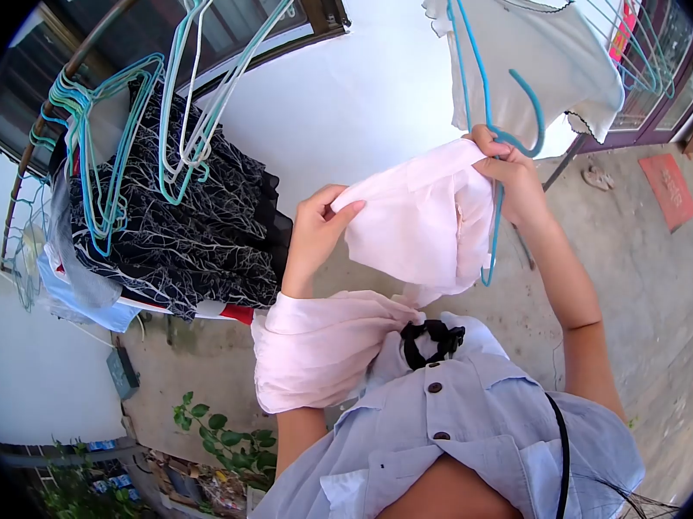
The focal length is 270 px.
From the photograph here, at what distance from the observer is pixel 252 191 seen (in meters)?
0.754

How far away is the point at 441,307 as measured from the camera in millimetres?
1237

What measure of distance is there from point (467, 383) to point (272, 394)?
0.240 meters

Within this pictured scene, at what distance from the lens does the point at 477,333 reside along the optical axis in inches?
17.27

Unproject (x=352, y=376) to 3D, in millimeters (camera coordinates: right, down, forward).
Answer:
(8, 174, 371)

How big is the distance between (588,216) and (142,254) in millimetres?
2041

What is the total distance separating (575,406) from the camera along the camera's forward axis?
14.8cm

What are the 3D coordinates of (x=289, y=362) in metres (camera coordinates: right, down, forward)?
(-0.069, 0.124, 0.301)

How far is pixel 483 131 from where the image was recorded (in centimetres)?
18.3

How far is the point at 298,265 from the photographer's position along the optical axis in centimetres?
28.4

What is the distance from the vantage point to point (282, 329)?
300 mm

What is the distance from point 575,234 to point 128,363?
3517 millimetres

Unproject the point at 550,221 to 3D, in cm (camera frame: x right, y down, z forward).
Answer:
(19.0, -3.5, 19.4)

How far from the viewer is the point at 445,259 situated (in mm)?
310

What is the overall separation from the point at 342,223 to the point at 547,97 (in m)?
0.320

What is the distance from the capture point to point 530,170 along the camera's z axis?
18.0cm
